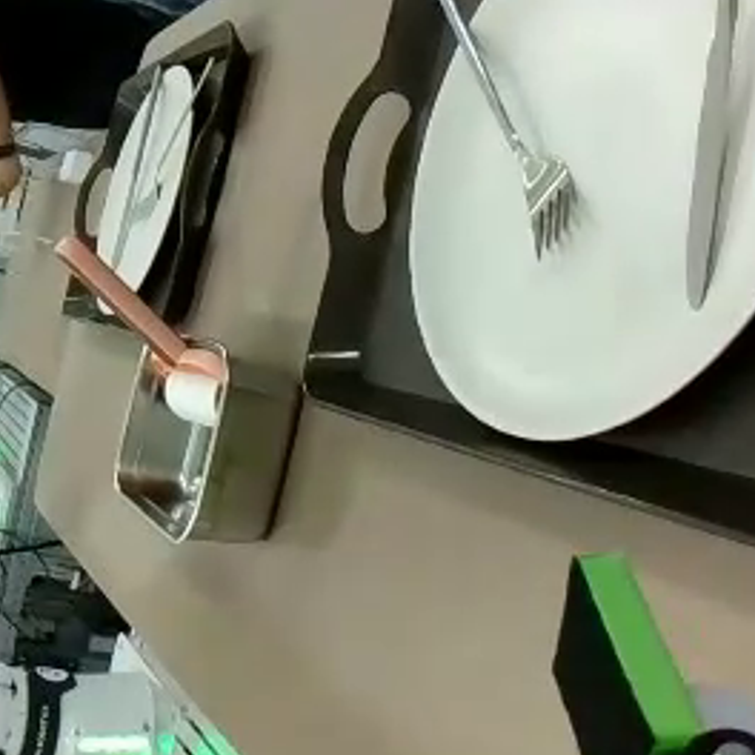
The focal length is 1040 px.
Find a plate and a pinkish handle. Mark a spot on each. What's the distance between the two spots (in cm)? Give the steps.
Plate: pixel (559, 347), depth ≈ 41.8 cm
Pinkish handle: pixel (95, 273), depth ≈ 65.5 cm
Difference across the image ≈ 24.0 cm
Depth difference = 65.5 − 41.8 = 23.7 cm
Distance = √(difference across the image² + depth difference²) = √(24.0² + 23.7²) = 33.7 cm
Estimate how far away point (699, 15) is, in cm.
38.5
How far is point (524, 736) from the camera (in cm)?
39.3
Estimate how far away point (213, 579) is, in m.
0.697
